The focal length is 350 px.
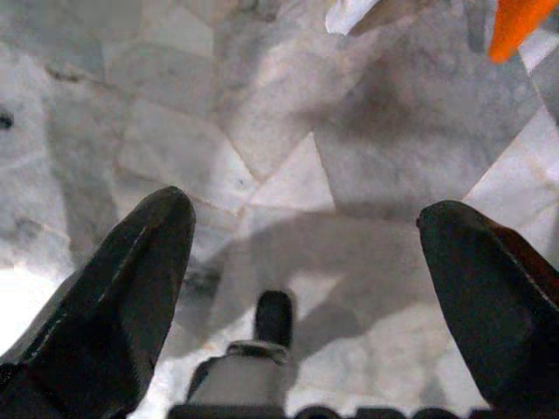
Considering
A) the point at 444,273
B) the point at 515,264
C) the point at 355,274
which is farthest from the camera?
the point at 355,274

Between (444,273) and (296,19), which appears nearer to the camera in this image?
(444,273)

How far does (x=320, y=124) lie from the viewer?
690mm

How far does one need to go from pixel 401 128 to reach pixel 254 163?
0.291 meters

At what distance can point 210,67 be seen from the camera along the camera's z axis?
0.720m

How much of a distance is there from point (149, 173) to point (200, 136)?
12.2 centimetres

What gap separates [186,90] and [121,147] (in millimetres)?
173

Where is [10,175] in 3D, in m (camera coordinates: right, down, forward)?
(-0.538, -0.062, 0.703)

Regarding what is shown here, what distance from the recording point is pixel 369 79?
2.293 ft

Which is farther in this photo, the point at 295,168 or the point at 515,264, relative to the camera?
the point at 295,168

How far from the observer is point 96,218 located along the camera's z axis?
68.4 cm

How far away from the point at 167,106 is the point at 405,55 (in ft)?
1.597

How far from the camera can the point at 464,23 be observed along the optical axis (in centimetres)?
71.0

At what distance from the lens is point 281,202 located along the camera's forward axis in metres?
0.672

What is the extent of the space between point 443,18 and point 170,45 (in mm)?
557

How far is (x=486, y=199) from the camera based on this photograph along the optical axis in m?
0.662

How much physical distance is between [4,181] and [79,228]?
18.4 centimetres

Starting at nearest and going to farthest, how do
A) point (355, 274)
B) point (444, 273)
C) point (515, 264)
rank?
point (515, 264) → point (444, 273) → point (355, 274)

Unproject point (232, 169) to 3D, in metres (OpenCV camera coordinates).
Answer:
(-0.092, -0.070, 0.685)

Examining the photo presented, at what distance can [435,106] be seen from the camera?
2.255ft

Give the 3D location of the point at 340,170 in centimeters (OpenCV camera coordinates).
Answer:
(11.3, -6.7, 67.5)

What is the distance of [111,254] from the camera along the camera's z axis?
0.068 meters

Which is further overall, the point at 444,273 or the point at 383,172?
the point at 383,172
